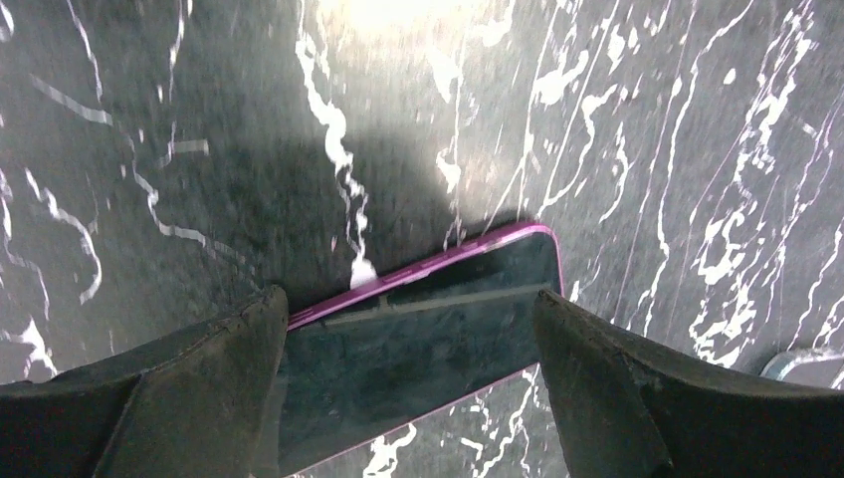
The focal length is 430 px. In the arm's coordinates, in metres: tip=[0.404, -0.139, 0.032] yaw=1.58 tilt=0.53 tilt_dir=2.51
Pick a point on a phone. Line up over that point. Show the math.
Phone: at (420, 338)
Spot straight below the gripper: (399, 282)
Error right in the image ~ 0.007 m
Error up in the image ~ -0.025 m
Image right, in the arm's axes = (cos(yaw), sin(yaw)) = (cos(1.58), sin(1.58)) = (-0.009, 1.000)
Image up, in the arm's axes = (-sin(yaw), cos(yaw)) = (-1.000, -0.009)
Move = error right * image right + error up * image up = 0.007 * (-0.009, 1.000) + (-0.025) * (-1.000, -0.009) = (0.025, 0.007) m
Goal = tip + move = (0.404, -0.139) + (0.025, 0.007) = (0.429, -0.132) m
Distance to move = sqrt(0.025**2 + 0.007**2) = 0.026 m
Lined up already (within 0.02 m)? 0.026 >= 0.02, so no
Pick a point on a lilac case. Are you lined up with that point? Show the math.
Lilac case: at (511, 233)
Spot straight below the gripper: (399, 282)
Error right in the image ~ 0.045 m
Error up in the image ~ 0.013 m
Image right, in the arm's axes = (cos(yaw), sin(yaw)) = (cos(1.58), sin(1.58)) = (-0.009, 1.000)
Image up, in the arm's axes = (-sin(yaw), cos(yaw)) = (-1.000, -0.009)
Move = error right * image right + error up * image up = 0.045 * (-0.009, 1.000) + 0.013 * (-1.000, -0.009) = (-0.013, 0.045) m
Goal = tip + move = (0.404, -0.139) + (-0.013, 0.045) = (0.391, -0.094) m
Distance to move = sqrt((-0.013)**2 + 0.045**2) = 0.047 m
Lined up (within 0.02 m)? 0.047 >= 0.02, so no
